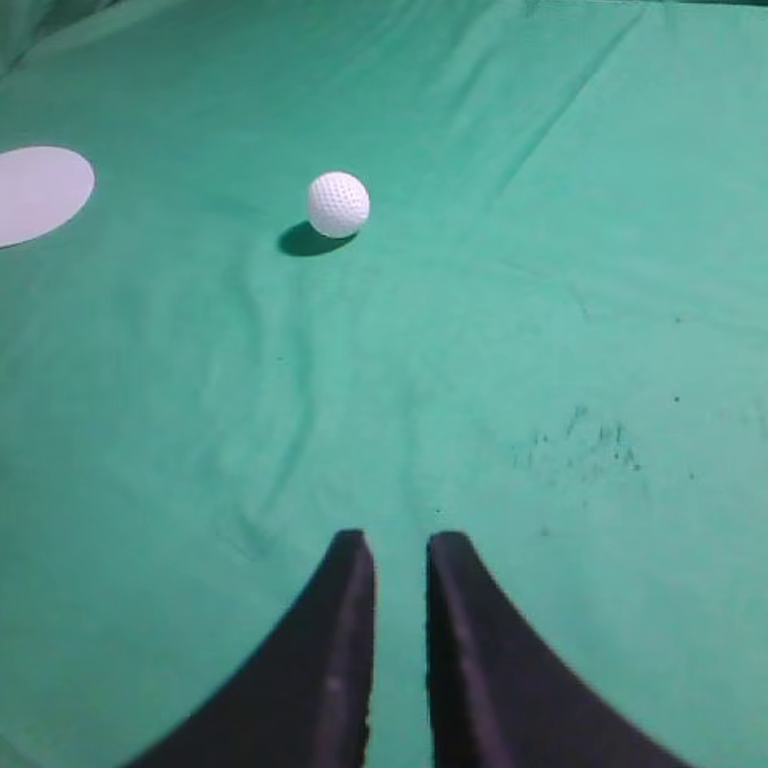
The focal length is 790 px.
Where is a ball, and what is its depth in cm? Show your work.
Pixel: (340, 203)
Opposite edges: (339, 173), (339, 237)
Span in the image = 237 − 173 = 64 px
Actual span ≈ 3.9 cm
Distance from the camera = focal length × actual span / span in the image = 790 × 3.9 / 64 = 48.1 cm
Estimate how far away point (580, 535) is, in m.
0.325
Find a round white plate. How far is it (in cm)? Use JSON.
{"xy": [21, 192], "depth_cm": 61.5}
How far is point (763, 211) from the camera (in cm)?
44.6
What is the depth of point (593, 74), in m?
0.594
